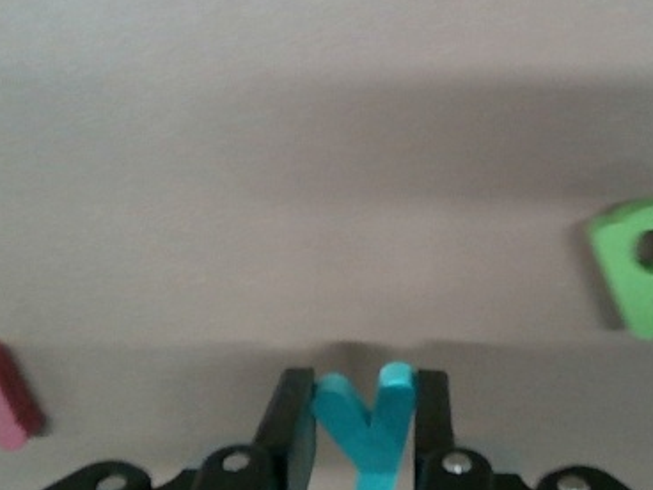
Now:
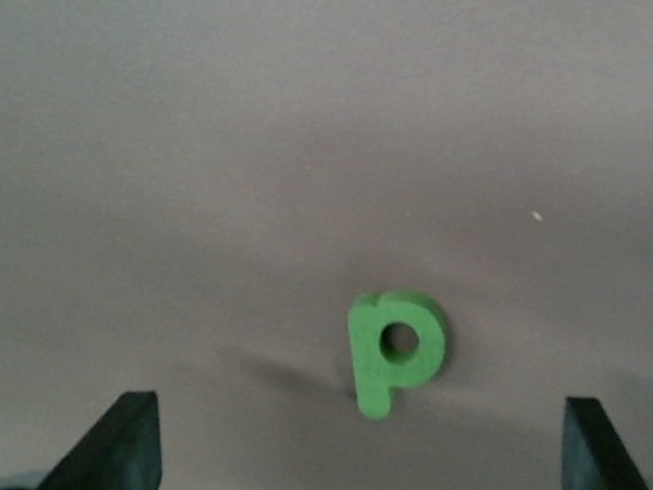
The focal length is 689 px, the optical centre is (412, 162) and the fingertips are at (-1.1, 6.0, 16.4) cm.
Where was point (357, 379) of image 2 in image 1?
[623, 304]
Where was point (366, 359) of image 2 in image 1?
[626, 280]
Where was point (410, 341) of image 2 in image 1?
out of view
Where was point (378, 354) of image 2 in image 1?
[636, 270]
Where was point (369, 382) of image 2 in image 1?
[636, 303]
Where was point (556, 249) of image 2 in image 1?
out of view
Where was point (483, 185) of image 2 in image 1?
out of view
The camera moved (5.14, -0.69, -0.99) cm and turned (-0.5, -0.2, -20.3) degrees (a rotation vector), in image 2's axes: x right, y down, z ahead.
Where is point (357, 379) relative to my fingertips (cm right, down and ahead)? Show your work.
Same point in image 1: (623, 304)
Lens distortion: small
Corrected for the turn = (623, 304) rotated by (0.5, 0.2, 20.3) degrees = (564, 363)
Parallax in x = 564 - 357 = 207 px
Pixels from centre = 564 - 412 = 152 px
Depth = (focal length × move right - pixels from centre × move ahead) / parallax = (689 × 5.14 - 152 × (-0.99)) / 207 = (3541.46 - (-150.48)) / 207 = 3691.94 / 207 = 17.8 cm
Right of the camera = (x - centre x) × depth / focal length = (357 - 412) × 17.8 / 689 = -1.4 cm
Down from the camera = (y - centre y) × depth / focal length = (379 - 162) × 17.8 / 689 = 5.6 cm
From the fingertips = (right, down, depth) - fingertips = (-1.4, 5.6, 17.8) - (-1.1, 6.0, 16.4) = (-0.3, -0.4, 1.4) cm
Between the fingers? maybe
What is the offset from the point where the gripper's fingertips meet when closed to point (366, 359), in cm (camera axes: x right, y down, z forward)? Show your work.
Same point in image 1: (626, 280)
Lens distortion: small
Corrected for the turn = (626, 280) rotated by (0.5, 0.2, 20.3) degrees = (575, 341)
Parallax in x = 575 - 366 = 209 px
Pixels from centre = 575 - 412 = 163 px
Depth = (focal length × move right - pixels from centre × move ahead) / parallax = (689 × 5.14 - 163 × (-0.99)) / 209 = (3541.46 - (-161.37)) / 209 = 3702.83 / 209 = 17.7 cm
Right of the camera = (x - centre x) × depth / focal length = (366 - 412) × 17.7 / 689 = -1.2 cm
Down from the camera = (y - centre y) × depth / focal length = (359 - 162) × 17.7 / 689 = 5.1 cm
From the fingertips = (right, down, depth) - fingertips = (-1.2, 5.1, 17.7) - (-1.1, 6.0, 16.4) = (-0.1, -0.9, 1.3) cm
Between the fingers? maybe
